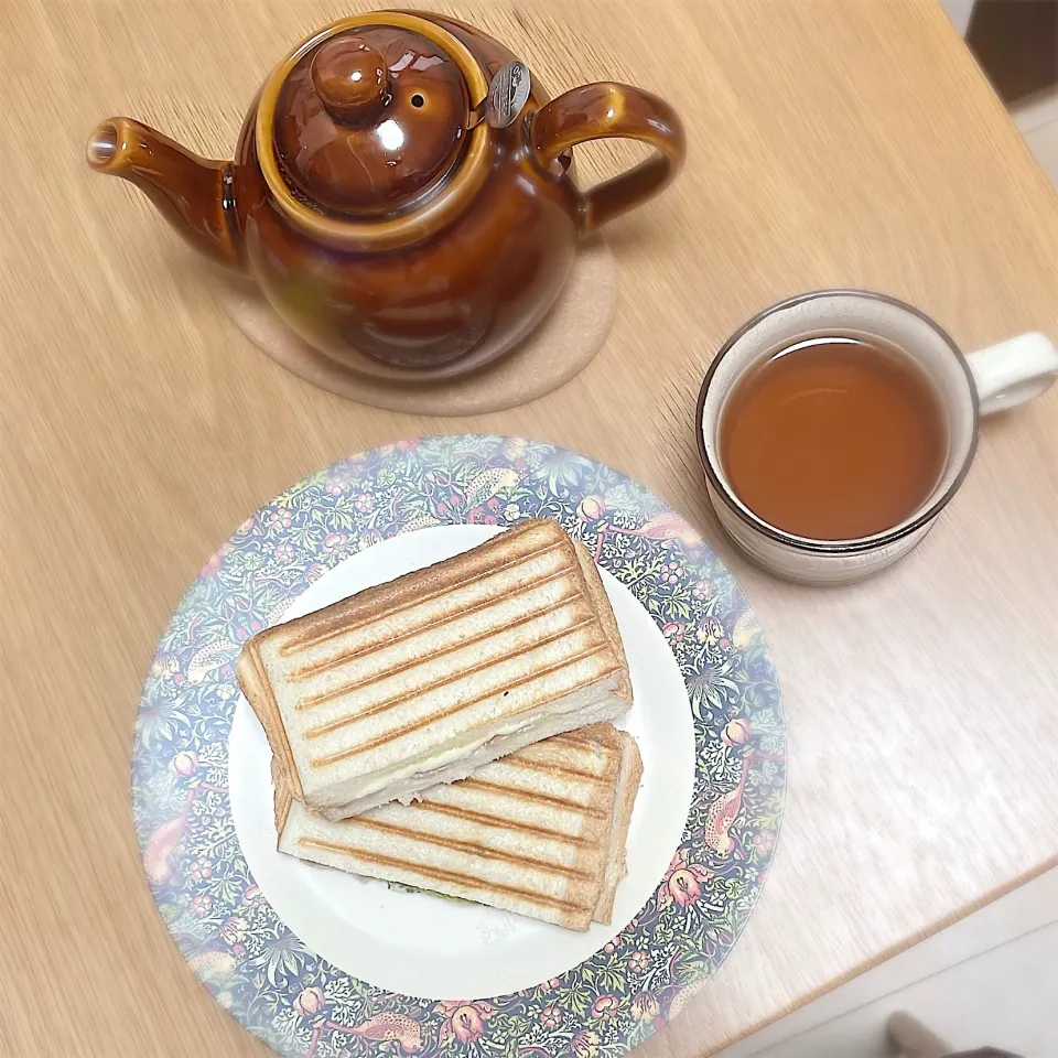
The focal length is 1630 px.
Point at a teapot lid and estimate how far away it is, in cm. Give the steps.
Position in the image: (375, 130)
Opposite edges: (289, 214), (461, 42)
Apparent size = √((461 - 289)² + (214 - 42)²) = 243 px
Physical size ≈ 8.3 cm
Distance from the camera = focal length · physical size / apparent size = 1630 · 8.3 / 243 = 55.7 cm
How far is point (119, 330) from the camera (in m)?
0.693
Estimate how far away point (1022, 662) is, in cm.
65.5
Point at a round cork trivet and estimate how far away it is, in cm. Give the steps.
Position in the image: (474, 389)
Opposite edges: (262, 349), (606, 333)
Apparent size = √((606 - 262)² + (349 - 333)²) = 344 px
Physical size ≈ 14.4 cm
Distance from the camera = focal length · physical size / apparent size = 1630 · 14.4 / 344 = 68.2 cm
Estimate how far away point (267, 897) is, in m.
0.647
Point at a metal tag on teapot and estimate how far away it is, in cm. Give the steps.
Position in the image: (507, 95)
Opposite edges: (494, 128), (519, 63)
Apparent size = √((519 - 494)² + (128 - 63)²) = 70 px
Physical size ≈ 2.4 cm
Distance from the camera = focal length · physical size / apparent size = 1630 · 2.4 / 70 = 55.9 cm
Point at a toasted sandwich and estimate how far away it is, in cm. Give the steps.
Position in the image: (436, 671)
Opposite edges: (268, 734), (608, 605)
Apparent size = √((608 - 268)² + (734 - 605)²) = 364 px
Physical size ≈ 14.3 cm
Distance from the camera = focal length · physical size / apparent size = 1630 · 14.3 / 364 = 64.0 cm
